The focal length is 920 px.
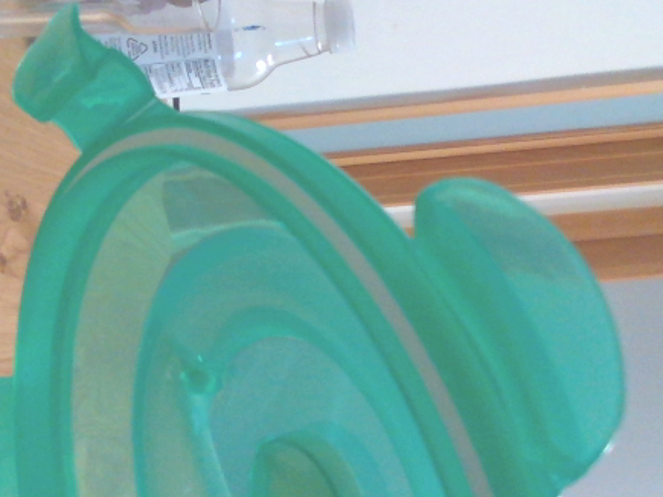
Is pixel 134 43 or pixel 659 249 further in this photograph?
pixel 659 249

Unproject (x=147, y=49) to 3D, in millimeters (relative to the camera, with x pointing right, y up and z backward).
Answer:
(-118, 128, -585)

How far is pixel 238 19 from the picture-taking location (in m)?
0.571

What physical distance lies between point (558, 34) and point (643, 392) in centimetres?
125.5

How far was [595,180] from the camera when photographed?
2.072m

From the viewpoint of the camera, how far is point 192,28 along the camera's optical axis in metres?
0.504

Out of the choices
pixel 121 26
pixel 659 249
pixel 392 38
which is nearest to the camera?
pixel 121 26

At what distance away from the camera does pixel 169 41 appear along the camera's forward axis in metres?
0.580

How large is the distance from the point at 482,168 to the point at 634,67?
1.010m

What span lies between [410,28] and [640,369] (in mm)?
1330

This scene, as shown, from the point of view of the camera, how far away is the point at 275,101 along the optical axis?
1306 millimetres

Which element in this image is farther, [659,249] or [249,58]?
[659,249]

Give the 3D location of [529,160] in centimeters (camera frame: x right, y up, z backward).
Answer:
(45.1, 20.1, -213.3)

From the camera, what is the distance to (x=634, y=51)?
1.122m

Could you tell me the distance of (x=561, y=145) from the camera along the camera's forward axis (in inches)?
80.51

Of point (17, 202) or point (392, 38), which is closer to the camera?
point (17, 202)

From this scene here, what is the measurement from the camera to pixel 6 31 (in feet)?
1.661

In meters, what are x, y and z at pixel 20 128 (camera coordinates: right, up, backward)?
(-0.195, 0.075, -0.572)

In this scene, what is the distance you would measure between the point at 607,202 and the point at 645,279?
19.7 centimetres

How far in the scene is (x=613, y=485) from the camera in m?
2.095

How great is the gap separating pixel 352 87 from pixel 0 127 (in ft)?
2.423

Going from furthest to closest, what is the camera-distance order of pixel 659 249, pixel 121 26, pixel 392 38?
1. pixel 659 249
2. pixel 392 38
3. pixel 121 26

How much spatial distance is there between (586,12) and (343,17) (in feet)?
1.757
